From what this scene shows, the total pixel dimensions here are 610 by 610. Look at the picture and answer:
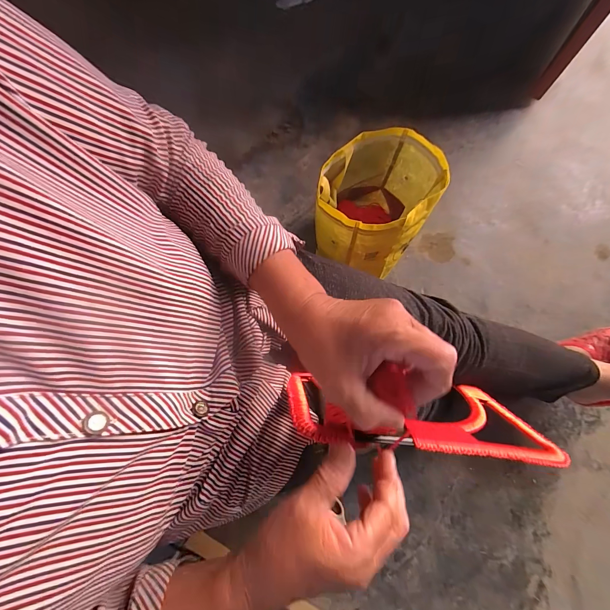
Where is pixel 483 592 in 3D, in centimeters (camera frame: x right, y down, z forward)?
(37.9, 60.9, 61.5)

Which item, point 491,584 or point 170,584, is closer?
point 170,584

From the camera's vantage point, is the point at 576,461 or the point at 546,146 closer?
the point at 576,461

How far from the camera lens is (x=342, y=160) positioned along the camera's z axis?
0.62m

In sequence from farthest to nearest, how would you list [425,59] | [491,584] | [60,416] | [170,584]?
[425,59] > [491,584] > [170,584] > [60,416]

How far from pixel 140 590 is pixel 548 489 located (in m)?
0.81

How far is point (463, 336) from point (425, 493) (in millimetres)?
439

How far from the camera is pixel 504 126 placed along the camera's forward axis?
881 millimetres

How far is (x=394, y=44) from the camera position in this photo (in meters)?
0.97

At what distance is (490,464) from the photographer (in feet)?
2.19

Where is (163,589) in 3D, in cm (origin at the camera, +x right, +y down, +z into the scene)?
(-11.5, 23.2, 23.7)

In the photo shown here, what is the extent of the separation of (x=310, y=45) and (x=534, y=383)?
125.9 centimetres

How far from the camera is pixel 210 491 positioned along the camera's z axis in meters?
0.30

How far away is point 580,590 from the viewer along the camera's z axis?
606 millimetres

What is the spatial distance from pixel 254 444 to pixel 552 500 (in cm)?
73.6

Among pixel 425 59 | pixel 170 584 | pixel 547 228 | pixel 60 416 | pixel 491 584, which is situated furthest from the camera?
pixel 425 59

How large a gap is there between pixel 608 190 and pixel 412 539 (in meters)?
1.05

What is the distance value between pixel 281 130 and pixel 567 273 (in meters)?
0.87

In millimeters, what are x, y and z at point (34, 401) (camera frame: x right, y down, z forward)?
(-153, 55, 165)

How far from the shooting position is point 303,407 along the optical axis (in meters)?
0.32

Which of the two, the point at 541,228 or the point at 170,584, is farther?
the point at 541,228

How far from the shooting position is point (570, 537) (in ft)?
2.11

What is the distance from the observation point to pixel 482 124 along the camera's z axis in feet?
2.91
